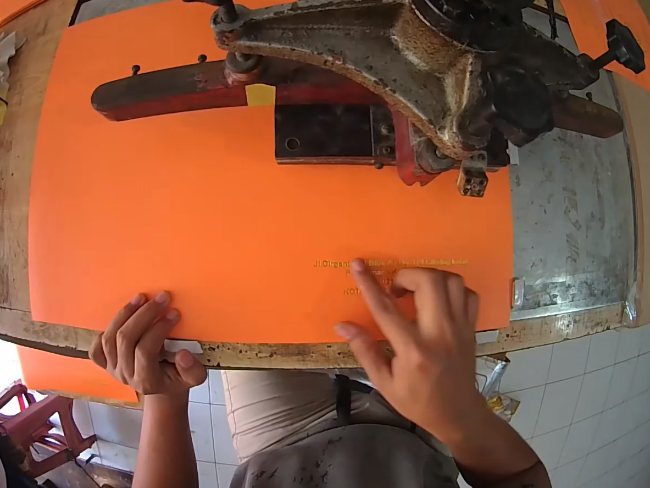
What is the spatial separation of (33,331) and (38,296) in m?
0.047

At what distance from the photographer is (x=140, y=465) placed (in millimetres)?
320

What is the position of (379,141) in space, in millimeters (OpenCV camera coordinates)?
(42, -78, 250)

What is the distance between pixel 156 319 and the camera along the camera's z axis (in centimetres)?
25.5

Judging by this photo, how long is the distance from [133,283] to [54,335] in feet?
0.423

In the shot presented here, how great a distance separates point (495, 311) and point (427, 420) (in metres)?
0.127

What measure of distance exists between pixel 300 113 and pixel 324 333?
0.186 metres

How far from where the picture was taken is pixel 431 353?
0.761ft

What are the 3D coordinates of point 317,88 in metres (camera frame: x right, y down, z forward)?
(-0.004, -0.105, 0.212)

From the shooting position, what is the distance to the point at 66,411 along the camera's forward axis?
3.008ft

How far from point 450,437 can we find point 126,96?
0.385m

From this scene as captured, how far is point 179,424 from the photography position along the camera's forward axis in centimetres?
33.1

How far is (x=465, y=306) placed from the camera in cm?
24.8

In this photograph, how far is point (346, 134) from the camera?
0.248m

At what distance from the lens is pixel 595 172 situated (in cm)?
31.5

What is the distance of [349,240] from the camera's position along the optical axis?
290mm

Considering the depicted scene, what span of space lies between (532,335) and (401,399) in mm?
182

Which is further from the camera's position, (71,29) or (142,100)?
(71,29)

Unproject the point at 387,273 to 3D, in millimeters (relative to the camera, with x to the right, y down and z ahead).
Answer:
(55, 26, 295)
